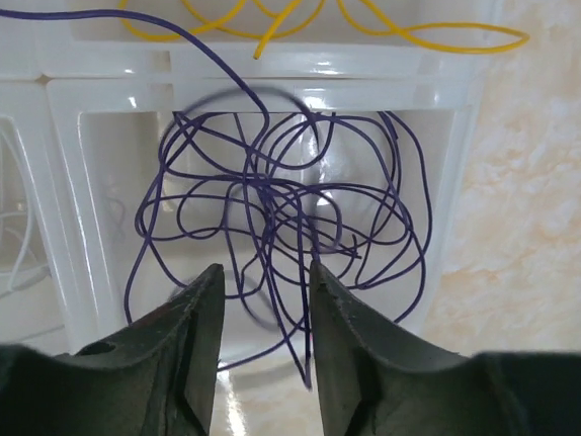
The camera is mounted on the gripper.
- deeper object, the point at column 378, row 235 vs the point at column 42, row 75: The point at column 378, row 235.
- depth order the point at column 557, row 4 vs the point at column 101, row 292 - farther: The point at column 557, row 4.
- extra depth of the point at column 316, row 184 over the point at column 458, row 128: 4.3 cm.
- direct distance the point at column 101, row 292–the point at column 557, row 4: 26.9 cm.
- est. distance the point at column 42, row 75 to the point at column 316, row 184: 14.8 cm.
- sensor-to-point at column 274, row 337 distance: 27.8 cm.
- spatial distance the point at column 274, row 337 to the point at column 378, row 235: 10.1 cm.
